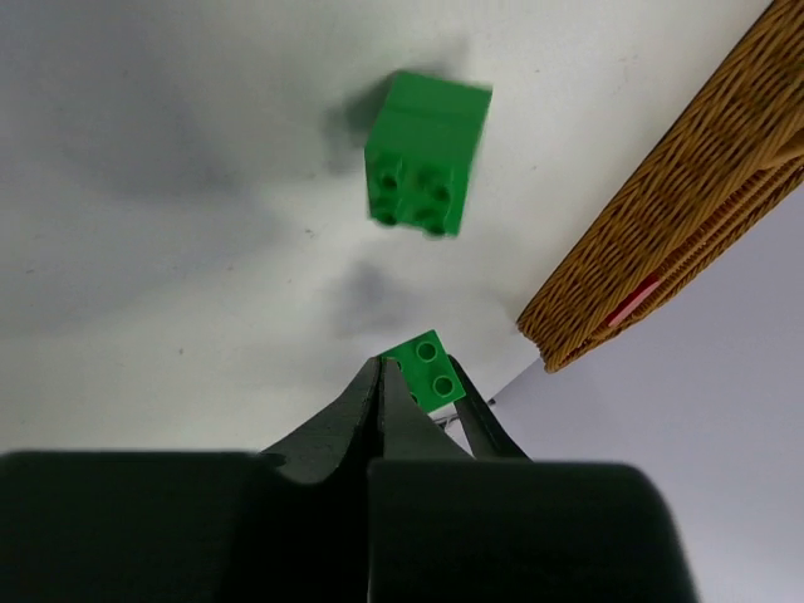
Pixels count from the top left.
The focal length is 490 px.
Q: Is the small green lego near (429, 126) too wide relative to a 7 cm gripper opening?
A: nope
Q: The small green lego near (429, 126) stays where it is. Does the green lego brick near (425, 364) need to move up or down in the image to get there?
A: up
